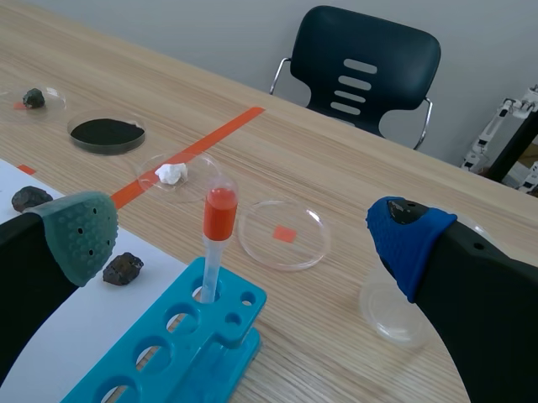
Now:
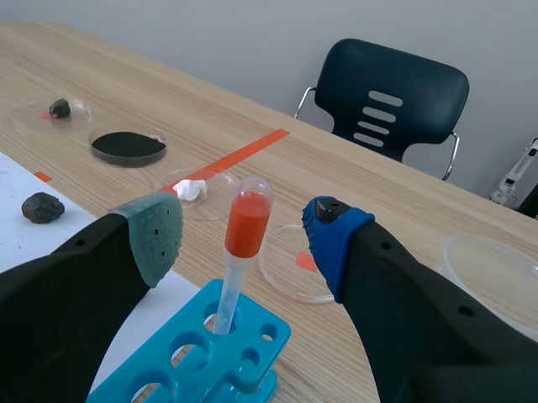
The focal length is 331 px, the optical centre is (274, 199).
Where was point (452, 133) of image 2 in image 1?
[425, 99]
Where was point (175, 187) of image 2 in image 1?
[157, 172]
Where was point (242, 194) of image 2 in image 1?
[213, 191]
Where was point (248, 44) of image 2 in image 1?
[219, 14]
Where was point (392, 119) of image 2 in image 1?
[368, 87]
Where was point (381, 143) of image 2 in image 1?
[358, 112]
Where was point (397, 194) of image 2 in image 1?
[368, 165]
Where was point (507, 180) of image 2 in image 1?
[479, 141]
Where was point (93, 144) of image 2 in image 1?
[72, 134]
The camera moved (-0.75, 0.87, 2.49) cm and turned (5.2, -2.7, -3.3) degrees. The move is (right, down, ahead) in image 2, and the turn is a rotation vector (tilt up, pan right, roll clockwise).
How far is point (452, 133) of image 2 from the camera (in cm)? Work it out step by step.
Match in image 1: (425, 99)
Lens distortion: small
With the camera's turn undone = (425, 99) rotated by (-5.2, 2.7, 3.3) degrees = (445, 138)
Parallax in x = 445 − 452 = -7 px, too small to triangulate
Estimated depth ≈ 101.8 cm
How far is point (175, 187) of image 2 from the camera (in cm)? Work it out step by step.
Match in image 1: (157, 172)
Lens distortion: small
With the camera's turn undone = (157, 172) rotated by (-5.2, 2.7, 3.3) degrees = (176, 196)
Parallax in y = 196 − 187 = 9 px, too small to triangulate
Estimated depth ≈ 34.3 cm
